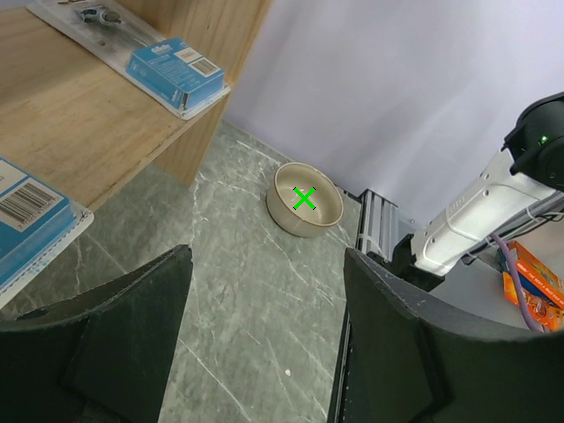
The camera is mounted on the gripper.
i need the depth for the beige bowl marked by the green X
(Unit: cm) 69.0
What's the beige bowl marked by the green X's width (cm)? 14.2
